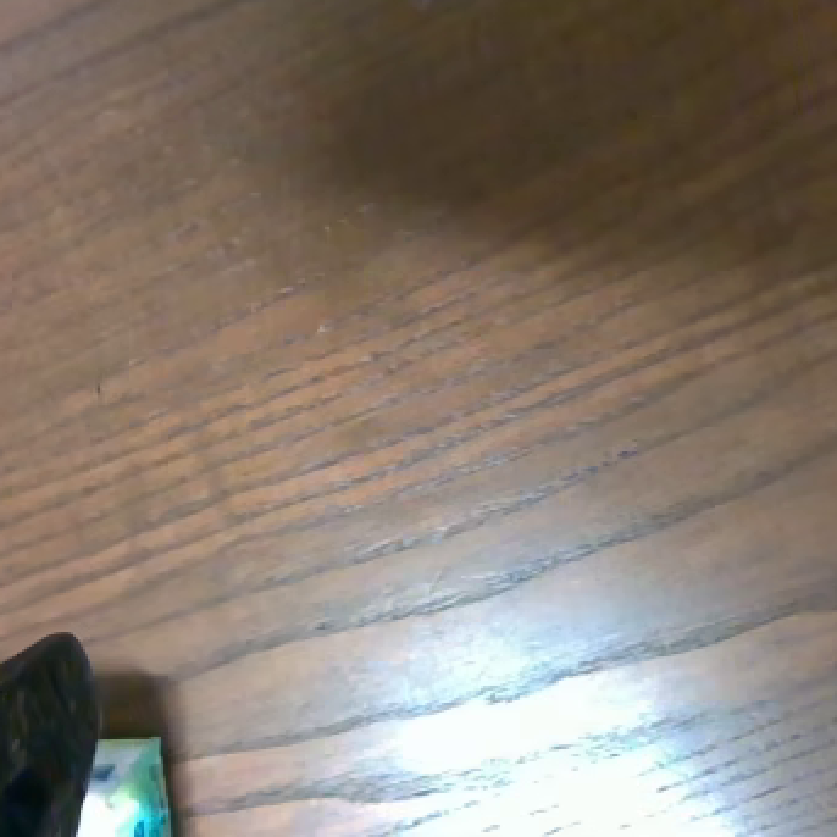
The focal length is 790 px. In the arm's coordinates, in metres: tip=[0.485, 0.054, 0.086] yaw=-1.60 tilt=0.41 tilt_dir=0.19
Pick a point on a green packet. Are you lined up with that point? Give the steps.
Green packet: at (115, 796)
Spot straight below the gripper: (512, 530)
Gap right in the picture ≈ -0.089 m
Gap up in the picture ≈ -0.060 m
Picture right, in the arm's axes = (cos(yaw), sin(yaw)) = (cos(-1.60), sin(-1.60)) = (-0.029, -1.000)
Picture up, in the arm's axes = (-sin(yaw), cos(yaw)) = (1.000, -0.029)
Move = gap right · picture right + gap up · picture up = -0.089 · (-0.029, -1.000) + (-0.060) · (1.000, -0.029) = (-0.057, 0.091) m
Target = tip + move = (0.485, 0.054) + (-0.057, 0.091) = (0.428, 0.145) m
Length of the move = √((-0.057)² + 0.091²) = 0.107 m
Lined up (within 0.02 m)? 0.107 ≥ 0.02, so no
